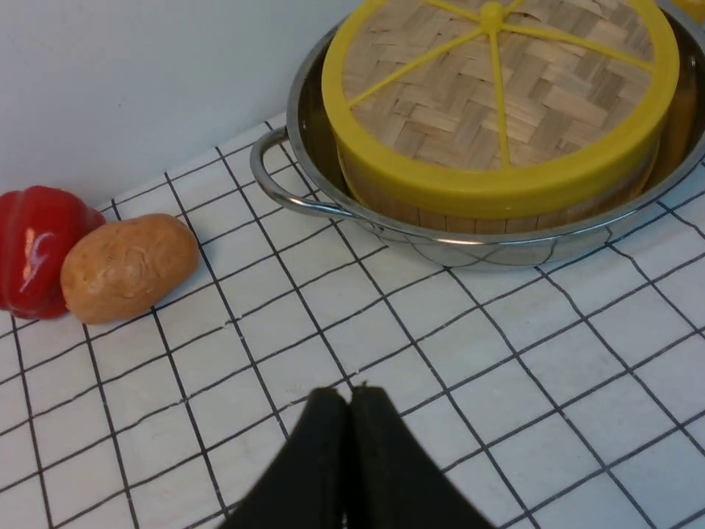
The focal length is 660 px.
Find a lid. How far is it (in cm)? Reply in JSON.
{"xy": [481, 148], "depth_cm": 38.3}
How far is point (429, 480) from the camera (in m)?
0.08
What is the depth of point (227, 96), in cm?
53.0
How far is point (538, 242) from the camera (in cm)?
36.4
